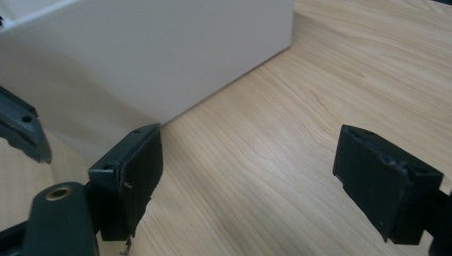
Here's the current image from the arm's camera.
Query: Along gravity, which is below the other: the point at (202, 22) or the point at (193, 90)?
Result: point at (193, 90)
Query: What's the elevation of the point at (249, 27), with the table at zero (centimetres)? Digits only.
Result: 6.0
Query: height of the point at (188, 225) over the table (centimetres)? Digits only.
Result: 0.0
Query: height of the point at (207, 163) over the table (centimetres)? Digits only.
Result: 0.0
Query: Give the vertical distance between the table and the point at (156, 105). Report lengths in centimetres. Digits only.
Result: 3.3
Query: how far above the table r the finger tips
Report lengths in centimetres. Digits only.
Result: 10.2
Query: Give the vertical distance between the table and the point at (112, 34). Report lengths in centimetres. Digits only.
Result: 11.3
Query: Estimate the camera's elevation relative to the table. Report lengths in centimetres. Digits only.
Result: 19.7
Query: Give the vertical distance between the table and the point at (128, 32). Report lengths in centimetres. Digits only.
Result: 10.9
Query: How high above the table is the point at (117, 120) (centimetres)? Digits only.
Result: 4.1
